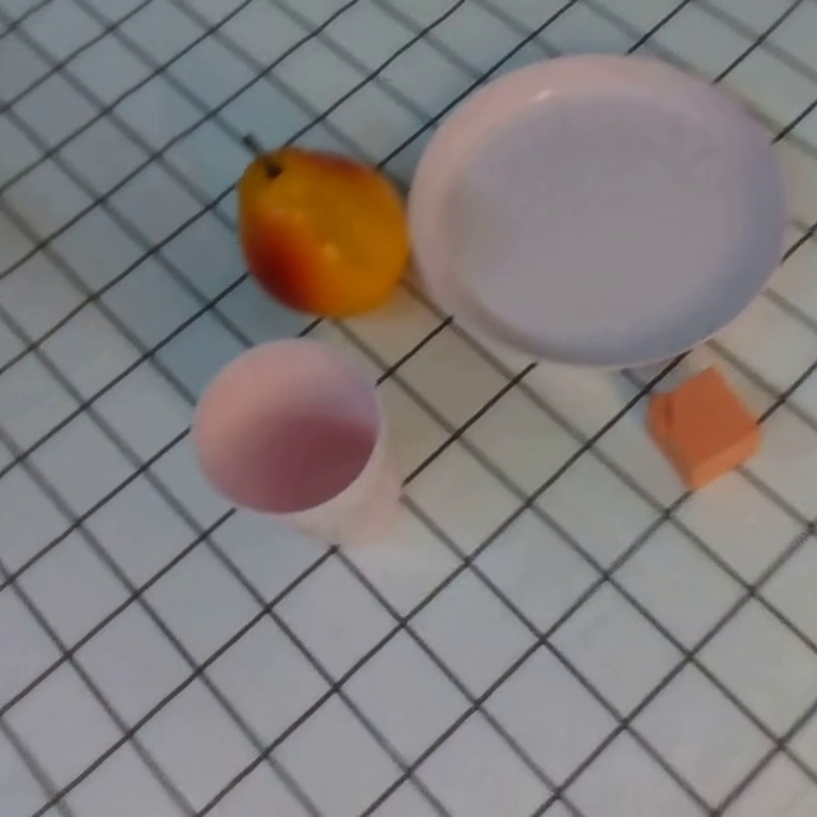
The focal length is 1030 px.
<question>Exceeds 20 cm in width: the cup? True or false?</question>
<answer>False.</answer>
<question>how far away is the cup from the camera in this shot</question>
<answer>44.3 cm.</answer>
